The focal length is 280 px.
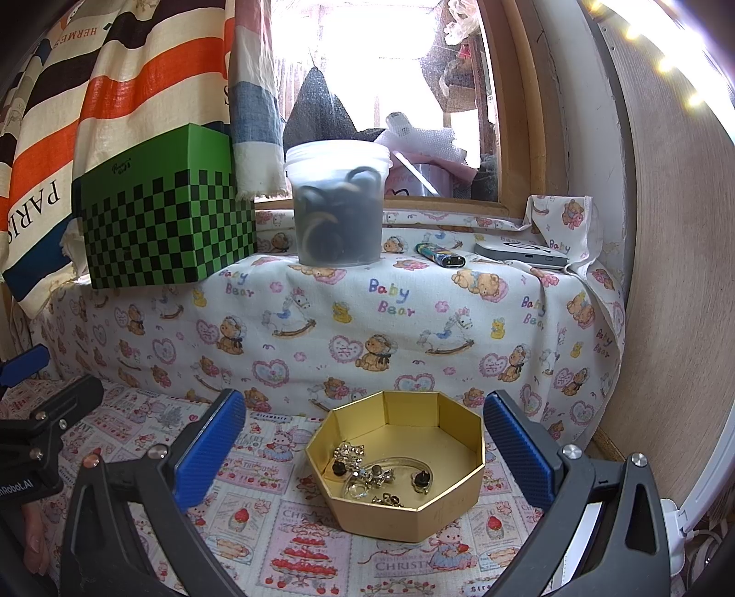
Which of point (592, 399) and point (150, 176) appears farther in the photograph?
point (592, 399)

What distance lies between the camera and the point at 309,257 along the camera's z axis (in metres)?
0.231

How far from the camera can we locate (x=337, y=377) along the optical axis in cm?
24.2

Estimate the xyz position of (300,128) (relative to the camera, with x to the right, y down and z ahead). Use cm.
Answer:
(-14.1, -39.4, 51.0)

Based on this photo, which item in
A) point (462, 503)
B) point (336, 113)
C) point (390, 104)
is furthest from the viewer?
point (390, 104)

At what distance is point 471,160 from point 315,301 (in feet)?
1.090

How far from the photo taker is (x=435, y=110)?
107.0cm

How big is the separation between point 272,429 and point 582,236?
0.365 m

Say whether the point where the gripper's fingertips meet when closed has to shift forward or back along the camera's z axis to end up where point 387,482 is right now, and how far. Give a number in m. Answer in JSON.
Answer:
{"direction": "forward", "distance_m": 0.047}

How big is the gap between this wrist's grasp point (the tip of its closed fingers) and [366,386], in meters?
0.120

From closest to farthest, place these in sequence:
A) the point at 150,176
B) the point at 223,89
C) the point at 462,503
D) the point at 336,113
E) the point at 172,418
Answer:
the point at 462,503 → the point at 150,176 → the point at 172,418 → the point at 223,89 → the point at 336,113

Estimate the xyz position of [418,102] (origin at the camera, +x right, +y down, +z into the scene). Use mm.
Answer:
(239, -940, 1009)

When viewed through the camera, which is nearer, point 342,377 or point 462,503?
point 462,503

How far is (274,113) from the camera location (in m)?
0.227

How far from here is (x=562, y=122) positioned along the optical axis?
0.801 ft

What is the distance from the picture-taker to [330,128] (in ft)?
1.892

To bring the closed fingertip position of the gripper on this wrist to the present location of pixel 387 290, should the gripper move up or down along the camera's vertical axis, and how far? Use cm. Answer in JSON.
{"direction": "up", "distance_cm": 5.1}

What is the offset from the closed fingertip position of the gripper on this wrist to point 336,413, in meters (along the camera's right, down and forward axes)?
(-0.025, 0.048, 0.086)

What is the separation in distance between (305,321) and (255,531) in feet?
0.552

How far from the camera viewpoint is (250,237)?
29.3 centimetres

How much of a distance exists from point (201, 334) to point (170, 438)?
0.110m

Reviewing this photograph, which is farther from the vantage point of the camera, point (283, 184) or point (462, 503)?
point (283, 184)

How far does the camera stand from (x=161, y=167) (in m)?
0.160

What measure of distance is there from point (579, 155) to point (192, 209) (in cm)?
42.4

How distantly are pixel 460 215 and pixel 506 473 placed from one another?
275mm

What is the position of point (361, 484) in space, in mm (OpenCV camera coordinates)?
(-3, 127, 176)

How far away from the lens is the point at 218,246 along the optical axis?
0.224 m
